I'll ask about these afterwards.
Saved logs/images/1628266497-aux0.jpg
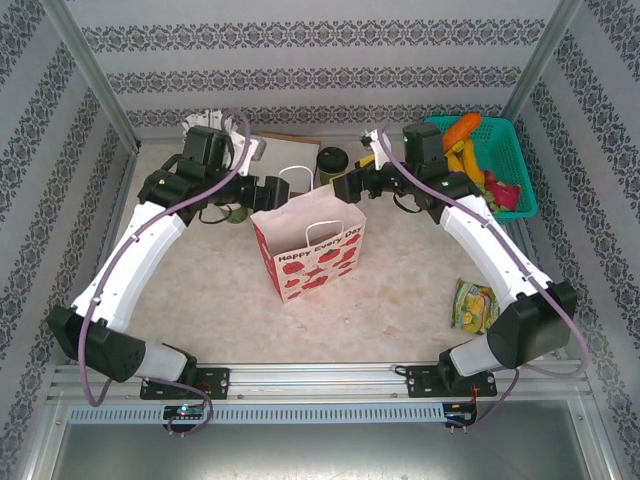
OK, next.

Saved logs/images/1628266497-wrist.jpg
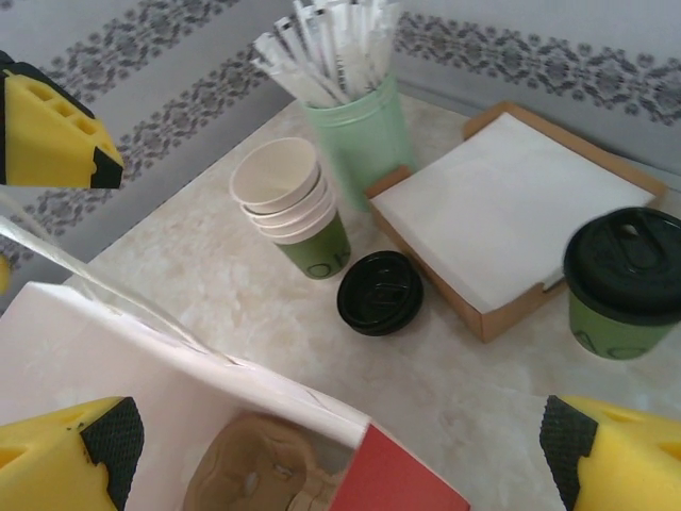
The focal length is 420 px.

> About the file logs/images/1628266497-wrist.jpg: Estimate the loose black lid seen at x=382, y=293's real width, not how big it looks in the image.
I'd estimate 0.089 m.
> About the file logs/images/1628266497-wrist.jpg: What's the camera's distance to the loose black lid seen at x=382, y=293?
Depth: 0.437 m.
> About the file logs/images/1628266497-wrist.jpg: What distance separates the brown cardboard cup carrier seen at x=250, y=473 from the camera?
Depth: 0.372 m.
